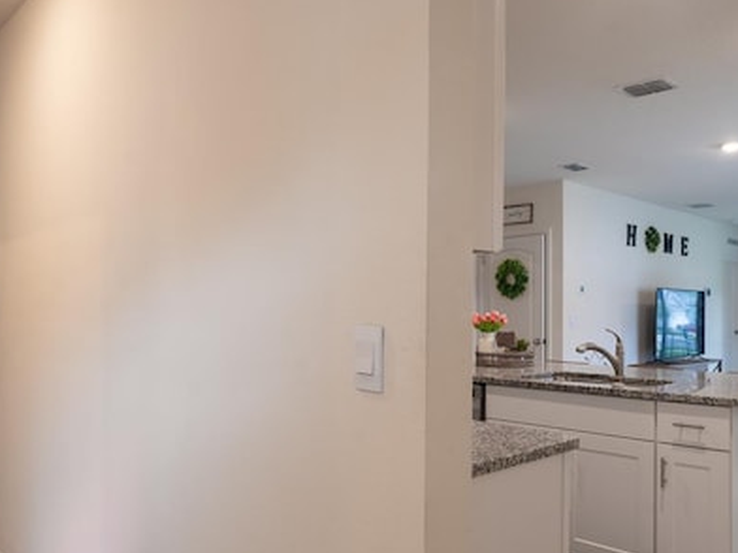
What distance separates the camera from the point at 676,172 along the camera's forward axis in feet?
19.0

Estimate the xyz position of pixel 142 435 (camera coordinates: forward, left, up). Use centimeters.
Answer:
(188, 67, -48)

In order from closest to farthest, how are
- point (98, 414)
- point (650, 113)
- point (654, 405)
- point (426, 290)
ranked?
point (426, 290), point (98, 414), point (654, 405), point (650, 113)

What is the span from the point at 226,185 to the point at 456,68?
696mm

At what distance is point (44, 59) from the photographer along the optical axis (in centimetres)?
272

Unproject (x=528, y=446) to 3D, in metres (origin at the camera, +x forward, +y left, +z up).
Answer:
(1.47, -0.38, -0.41)

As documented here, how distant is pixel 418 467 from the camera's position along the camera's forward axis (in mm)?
1032

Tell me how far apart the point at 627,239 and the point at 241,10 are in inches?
258

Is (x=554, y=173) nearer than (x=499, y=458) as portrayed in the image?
No

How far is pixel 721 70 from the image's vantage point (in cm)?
335

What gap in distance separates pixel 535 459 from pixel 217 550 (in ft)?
2.63

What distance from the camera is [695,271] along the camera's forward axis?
334 inches

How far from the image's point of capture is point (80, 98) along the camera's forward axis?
2.39 m

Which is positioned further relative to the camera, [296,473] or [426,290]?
[296,473]

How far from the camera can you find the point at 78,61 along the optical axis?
7.97ft

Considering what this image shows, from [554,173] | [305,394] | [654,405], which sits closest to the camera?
[305,394]

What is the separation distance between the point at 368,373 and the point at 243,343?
0.45 m

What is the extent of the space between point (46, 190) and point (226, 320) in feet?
5.05

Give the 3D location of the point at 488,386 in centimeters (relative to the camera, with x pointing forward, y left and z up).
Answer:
(321, -63, -58)

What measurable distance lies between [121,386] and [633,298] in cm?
652

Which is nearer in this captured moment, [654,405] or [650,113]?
[654,405]

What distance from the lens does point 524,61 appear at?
3.36m

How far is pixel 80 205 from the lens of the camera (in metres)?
2.35
